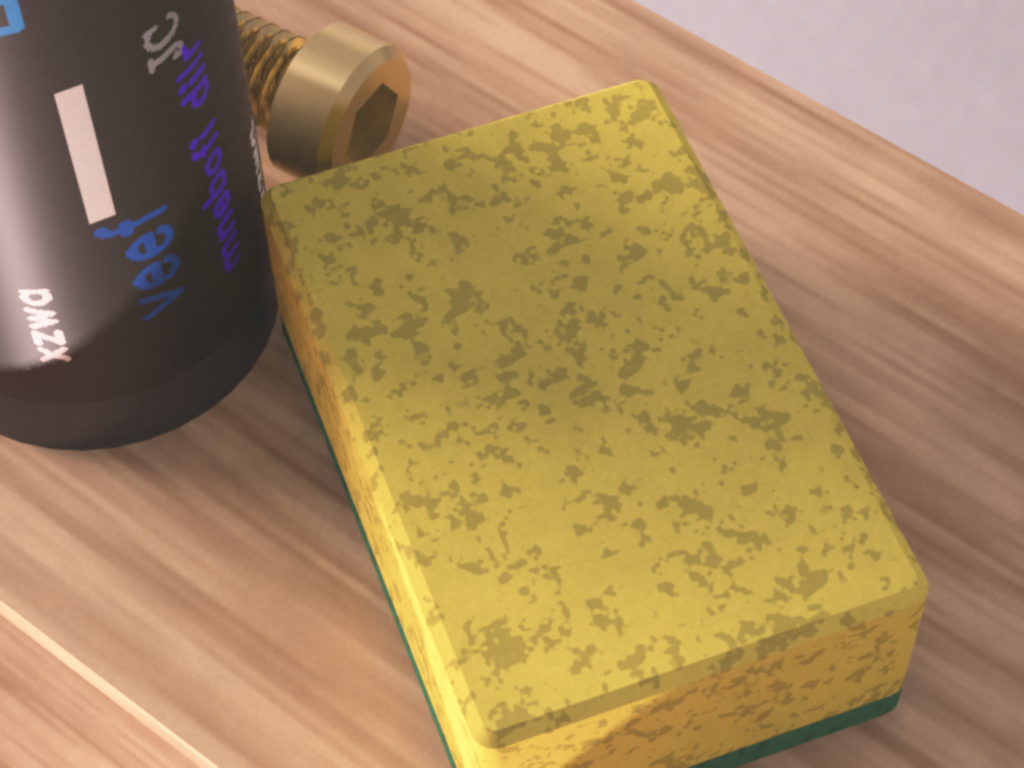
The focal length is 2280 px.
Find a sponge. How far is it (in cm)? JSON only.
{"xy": [589, 448], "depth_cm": 36.4}
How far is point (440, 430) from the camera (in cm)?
36.6
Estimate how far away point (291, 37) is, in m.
0.443
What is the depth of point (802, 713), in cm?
36.7
